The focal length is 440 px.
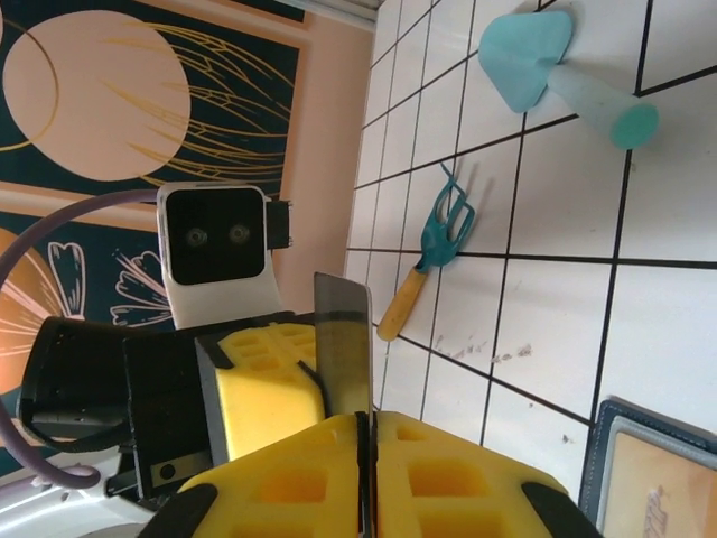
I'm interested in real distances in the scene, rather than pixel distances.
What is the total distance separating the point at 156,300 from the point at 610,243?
0.654 meters

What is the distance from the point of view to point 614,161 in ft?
0.895

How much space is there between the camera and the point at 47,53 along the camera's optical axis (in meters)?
0.645

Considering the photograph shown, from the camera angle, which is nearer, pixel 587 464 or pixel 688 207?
pixel 688 207

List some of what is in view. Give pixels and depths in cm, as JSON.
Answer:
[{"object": "teal toy rake", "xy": [431, 241], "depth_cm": 45.8}, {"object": "teal shovel", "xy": [555, 56], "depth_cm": 32.0}]

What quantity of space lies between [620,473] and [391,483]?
23.7 centimetres

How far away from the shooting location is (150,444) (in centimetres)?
17.9

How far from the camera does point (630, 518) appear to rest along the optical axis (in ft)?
0.747

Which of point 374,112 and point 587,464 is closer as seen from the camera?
point 587,464

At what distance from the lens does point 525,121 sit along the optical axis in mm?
354

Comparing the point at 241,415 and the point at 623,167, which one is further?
the point at 623,167

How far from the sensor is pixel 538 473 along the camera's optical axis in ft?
0.214

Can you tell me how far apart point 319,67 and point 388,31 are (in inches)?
6.23

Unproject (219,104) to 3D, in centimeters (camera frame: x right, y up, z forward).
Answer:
(-23.0, 28.0, 72.9)

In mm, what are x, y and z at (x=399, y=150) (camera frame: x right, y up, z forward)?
(55, 163, 585)

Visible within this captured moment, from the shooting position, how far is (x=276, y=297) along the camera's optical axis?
0.695 feet

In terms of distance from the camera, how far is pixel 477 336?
0.383 m

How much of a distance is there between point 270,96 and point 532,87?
53.0 centimetres
